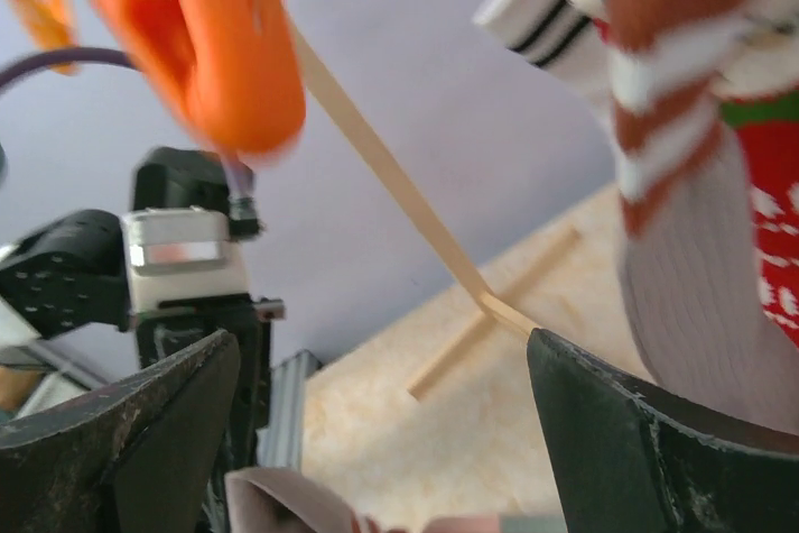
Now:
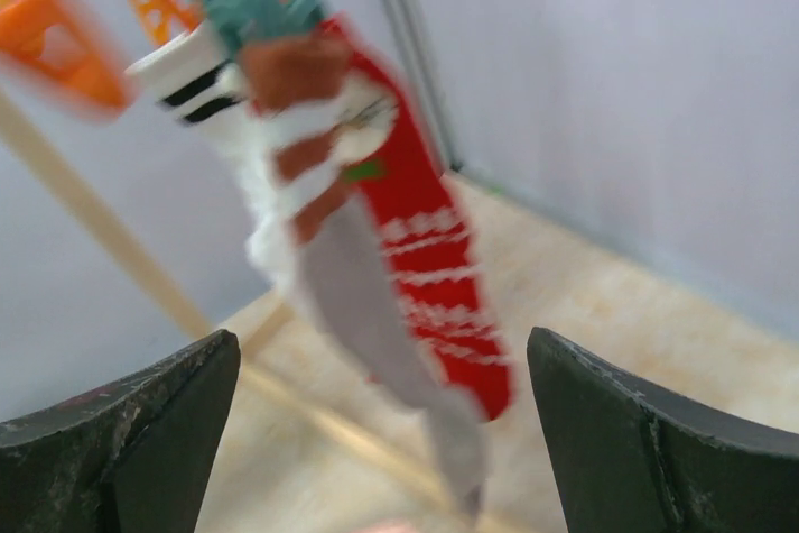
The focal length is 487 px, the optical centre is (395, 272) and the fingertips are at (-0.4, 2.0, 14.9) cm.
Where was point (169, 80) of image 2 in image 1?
[516, 23]
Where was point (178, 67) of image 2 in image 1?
[526, 5]
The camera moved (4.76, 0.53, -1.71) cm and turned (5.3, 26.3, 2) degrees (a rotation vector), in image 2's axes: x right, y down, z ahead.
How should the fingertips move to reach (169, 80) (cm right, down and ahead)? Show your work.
Same point in image 1: (516, 23)
Lens distortion: small
With the camera's turn undone = (516, 23) rotated by (-5.3, -26.3, -2) degrees = (280, 78)
Shift in x = 280 − 169 = 111 px
Pixels from centre = 280 − 395 = -115 px
Depth = (focal length × move right − pixels from centre × move ahead) / shift = (487 × 4.76 − (-115) × (-1.71)) / 111 = (2318.12 − 196.65) / 111 = 2121.47 / 111 = 19.1 cm
Right of the camera ≈ -9.0 cm
Down from the camera ≈ -7.6 cm
From the fingertips = (right, down, depth) − fingertips = (-9.0, -7.6, 19.1) − (-0.4, 2.0, 14.9) = (-8.6, -9.6, 4.2) cm
Between the fingers? no
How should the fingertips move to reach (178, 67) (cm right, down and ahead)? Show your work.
Same point in image 1: (526, 5)
Lens distortion: small
With the camera's turn undone = (526, 5) rotated by (-5.3, -26.3, -2) degrees = (289, 64)
Shift in x = 289 − 178 = 111 px
Pixels from centre = 289 − 395 = -106 px
Depth = (focal length × move right − pixels from centre × move ahead) / shift = (487 × 4.76 − (-106) × (-1.71)) / 111 = (2318.12 − 181.26) / 111 = 2136.86 / 111 = 19.3 cm
Right of the camera = (x − centre x) × depth / focal length = (178 − 395) × 19.3 / 487 = -8.6 cm
Down from the camera = (y − centre y) × depth / focal length = (67 − 272) × 19.3 / 487 = -8.1 cm
From the fingertips = (right, down, depth) − fingertips = (-8.6, -8.1, 19.3) − (-0.4, 2.0, 14.9) = (-8.2, -10.1, 4.4) cm
Between the fingers? no
